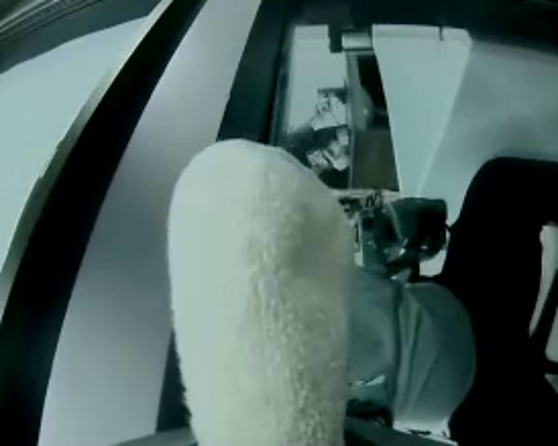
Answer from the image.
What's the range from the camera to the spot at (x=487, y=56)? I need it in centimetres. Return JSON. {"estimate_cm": 49.9}
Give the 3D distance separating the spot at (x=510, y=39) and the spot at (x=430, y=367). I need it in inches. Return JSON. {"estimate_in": 25.5}
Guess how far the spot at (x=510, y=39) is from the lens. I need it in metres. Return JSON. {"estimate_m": 0.454}
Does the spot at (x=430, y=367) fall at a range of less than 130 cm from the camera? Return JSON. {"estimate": true}
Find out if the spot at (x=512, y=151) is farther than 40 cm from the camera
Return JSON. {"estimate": true}
